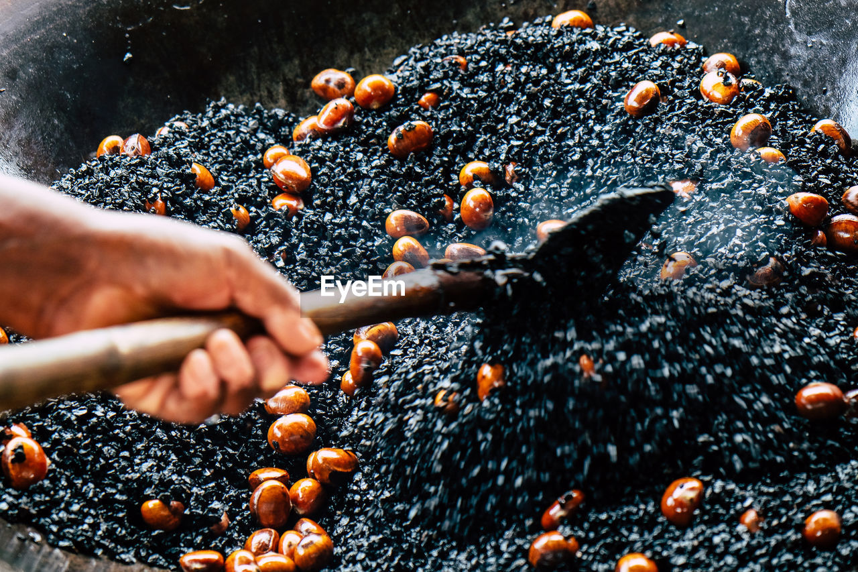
**What distance is the roasted chestnut at (552,550) from the camera at? Use a full sentence.**
From where the picture was taken, the roasted chestnut at (552,550) is about 420 mm away.

**depth of pixel (773,369)
Use a full sentence.**
The distance from the camera to pixel (773,369) comes out to 458 mm.

**Depth estimate for pixel (533,274), please. Use a full sentence.**
Pixel (533,274) is at a depth of 457 mm.

**I want to know how far the roasted chestnut at (552,550) is from pixel (533,274). Use a full sentence.**
The direct distance between the roasted chestnut at (552,550) and pixel (533,274) works out to 156 mm.

**distance from camera to pixel (587,426)? Use a full sentence.**
Seen from the camera, pixel (587,426) lies at a depth of 448 mm.

